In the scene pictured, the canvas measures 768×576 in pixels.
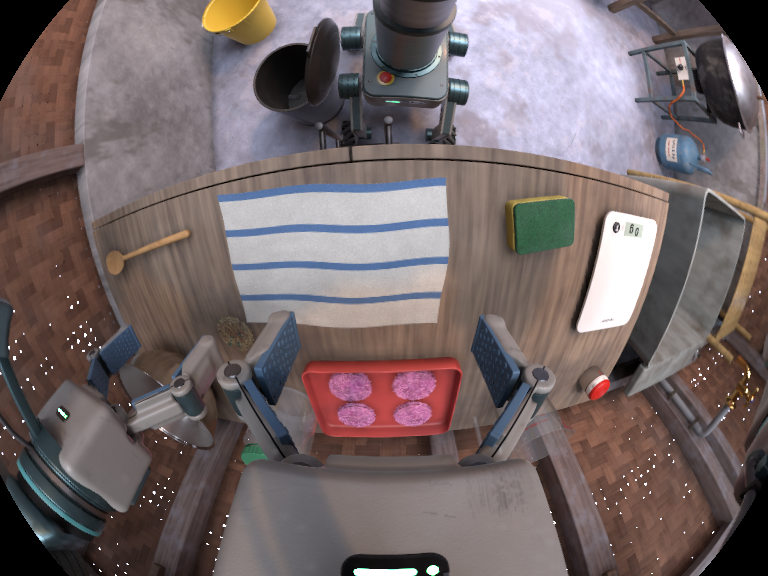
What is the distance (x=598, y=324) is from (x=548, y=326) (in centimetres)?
11.6

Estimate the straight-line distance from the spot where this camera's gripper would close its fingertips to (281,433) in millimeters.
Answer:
79

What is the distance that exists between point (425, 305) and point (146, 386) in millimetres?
647

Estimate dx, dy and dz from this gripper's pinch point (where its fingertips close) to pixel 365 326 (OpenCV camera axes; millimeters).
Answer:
(-29, 33, 237)

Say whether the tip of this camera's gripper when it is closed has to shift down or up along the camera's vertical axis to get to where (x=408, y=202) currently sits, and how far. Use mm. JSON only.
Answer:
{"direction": "up", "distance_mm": 125}

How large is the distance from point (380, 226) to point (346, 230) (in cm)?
4.2

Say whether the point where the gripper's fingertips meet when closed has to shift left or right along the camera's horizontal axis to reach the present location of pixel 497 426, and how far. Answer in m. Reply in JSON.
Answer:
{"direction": "right", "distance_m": 0.035}

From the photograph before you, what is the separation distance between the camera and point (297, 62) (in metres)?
0.637

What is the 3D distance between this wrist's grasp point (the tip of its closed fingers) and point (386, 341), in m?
0.258

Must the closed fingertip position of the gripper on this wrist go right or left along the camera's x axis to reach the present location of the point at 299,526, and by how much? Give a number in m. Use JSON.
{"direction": "left", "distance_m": 0.018}

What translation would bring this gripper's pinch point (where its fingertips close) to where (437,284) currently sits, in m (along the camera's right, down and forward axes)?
(0.070, -0.028, 0.206)

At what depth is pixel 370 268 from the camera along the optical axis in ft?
1.087

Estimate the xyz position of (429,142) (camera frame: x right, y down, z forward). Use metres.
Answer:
(0.192, -0.613, 0.953)

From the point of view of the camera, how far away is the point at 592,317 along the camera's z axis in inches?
13.74

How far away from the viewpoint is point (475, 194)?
0.287 metres

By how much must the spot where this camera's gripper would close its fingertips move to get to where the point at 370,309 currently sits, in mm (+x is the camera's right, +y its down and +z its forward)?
(-21, 7, 225)

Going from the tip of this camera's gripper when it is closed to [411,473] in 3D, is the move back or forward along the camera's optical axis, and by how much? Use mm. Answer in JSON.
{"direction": "back", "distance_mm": 88}

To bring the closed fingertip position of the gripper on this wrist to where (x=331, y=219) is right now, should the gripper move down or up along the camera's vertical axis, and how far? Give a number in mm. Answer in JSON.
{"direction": "up", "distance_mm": 107}

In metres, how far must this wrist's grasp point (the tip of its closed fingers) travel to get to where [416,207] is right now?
0.204

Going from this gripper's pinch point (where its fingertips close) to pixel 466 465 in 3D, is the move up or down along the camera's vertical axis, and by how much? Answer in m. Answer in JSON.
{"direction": "down", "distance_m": 0.025}
